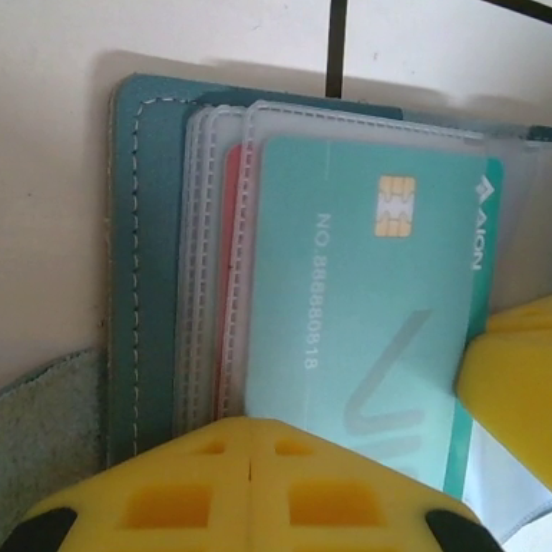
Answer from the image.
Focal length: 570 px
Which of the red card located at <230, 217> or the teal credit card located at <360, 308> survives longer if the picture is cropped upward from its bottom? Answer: the red card
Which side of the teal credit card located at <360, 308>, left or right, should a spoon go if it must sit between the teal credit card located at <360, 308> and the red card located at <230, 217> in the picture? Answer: left
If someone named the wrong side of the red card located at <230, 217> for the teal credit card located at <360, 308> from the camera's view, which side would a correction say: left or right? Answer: right
